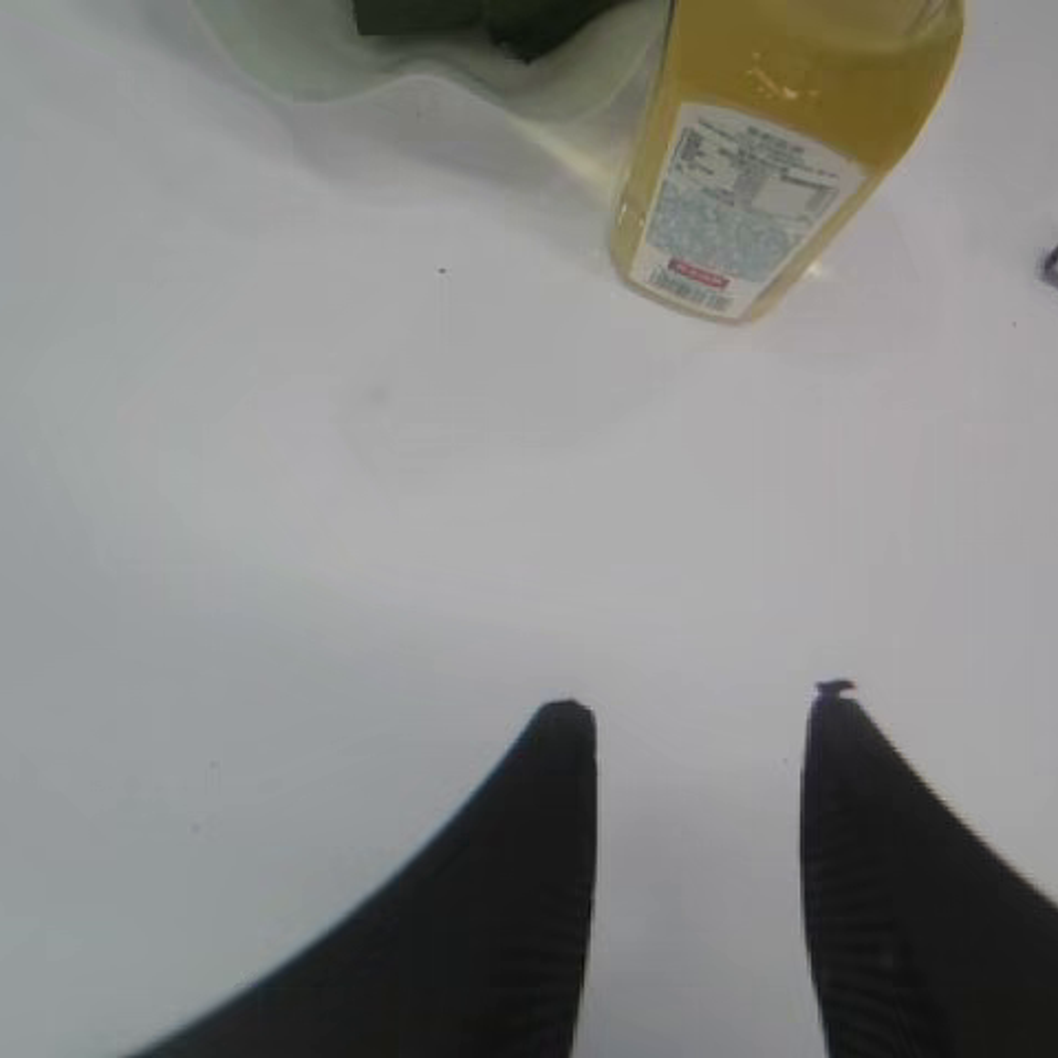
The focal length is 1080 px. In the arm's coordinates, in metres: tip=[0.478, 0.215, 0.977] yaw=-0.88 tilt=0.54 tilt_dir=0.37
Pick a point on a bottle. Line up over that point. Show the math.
Bottle: at (792, 104)
Where the gripper would land: (561, 693)
Error right in the image: about 0.034 m
Error up in the image: about 0.124 m
Image right, in the arm's axes = (cos(yaw), sin(yaw)) = (cos(-0.88), sin(-0.88)) = (0.637, -0.771)
Image up, in the arm's axes = (-sin(yaw), cos(yaw)) = (0.771, 0.637)
Move = error right * image right + error up * image up = 0.034 * (0.637, -0.771) + 0.124 * (0.771, 0.637) = (0.117, 0.053) m
Goal = tip + move = (0.478, 0.215) + (0.117, 0.053) = (0.595, 0.268) m
Length of the move = sqrt(0.117^2 + 0.053^2) = 0.128 m
Lined up before the move (within 0.02 m)? 0.128 >= 0.02, so no
